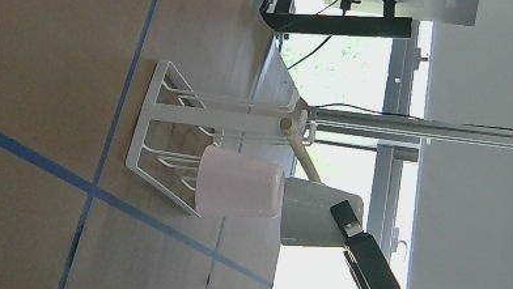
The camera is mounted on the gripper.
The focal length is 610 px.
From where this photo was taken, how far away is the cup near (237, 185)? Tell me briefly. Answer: Roughly 63.5 cm.
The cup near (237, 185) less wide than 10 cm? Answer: Yes
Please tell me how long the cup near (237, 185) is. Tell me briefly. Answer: I'd guess 9.0 cm.
